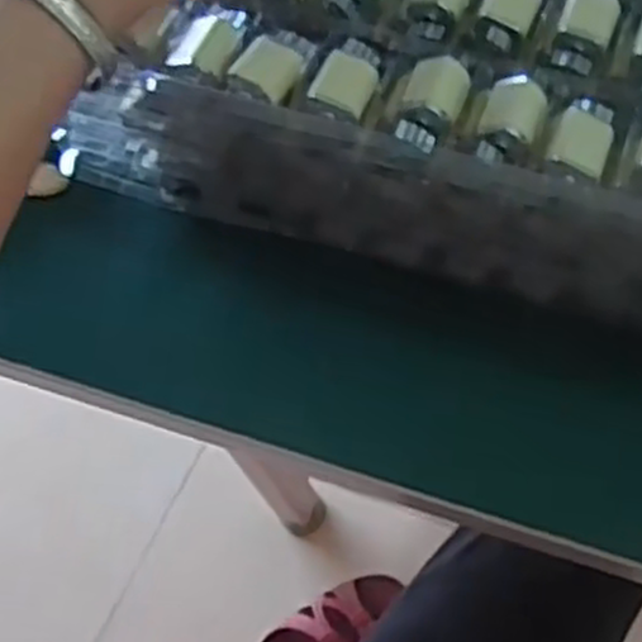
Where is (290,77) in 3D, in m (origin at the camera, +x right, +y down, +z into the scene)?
(-0.010, -0.091, 0.359)

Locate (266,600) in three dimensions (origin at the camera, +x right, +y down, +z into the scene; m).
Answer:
(-0.056, 0.318, 1.144)

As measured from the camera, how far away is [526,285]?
41.0 centimetres

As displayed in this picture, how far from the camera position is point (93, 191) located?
49.2 cm

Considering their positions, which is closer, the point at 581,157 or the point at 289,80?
the point at 581,157

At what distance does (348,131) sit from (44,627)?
0.816m

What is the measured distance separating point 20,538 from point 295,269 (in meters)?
0.611

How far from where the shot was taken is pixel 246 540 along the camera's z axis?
3.773ft

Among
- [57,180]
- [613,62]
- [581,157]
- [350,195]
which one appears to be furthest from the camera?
[57,180]

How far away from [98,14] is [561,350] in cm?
28.2

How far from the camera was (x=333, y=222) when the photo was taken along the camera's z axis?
1.414 ft

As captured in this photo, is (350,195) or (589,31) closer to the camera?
(589,31)

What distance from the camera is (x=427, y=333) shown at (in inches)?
19.59

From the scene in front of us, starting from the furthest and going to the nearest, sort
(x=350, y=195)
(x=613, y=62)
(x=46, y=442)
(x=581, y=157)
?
1. (x=46, y=442)
2. (x=350, y=195)
3. (x=613, y=62)
4. (x=581, y=157)

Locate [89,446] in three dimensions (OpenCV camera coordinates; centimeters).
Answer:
(-22.3, 12.2, 101.4)

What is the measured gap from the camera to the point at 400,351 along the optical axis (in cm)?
49.6

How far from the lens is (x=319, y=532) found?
1.150m

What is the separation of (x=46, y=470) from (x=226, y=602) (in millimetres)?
281

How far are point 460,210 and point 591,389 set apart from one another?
0.488 ft

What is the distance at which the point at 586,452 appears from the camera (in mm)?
476

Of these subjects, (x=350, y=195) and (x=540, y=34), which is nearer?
(x=540, y=34)

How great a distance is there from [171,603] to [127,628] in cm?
5.1

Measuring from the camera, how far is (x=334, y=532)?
114.8 cm
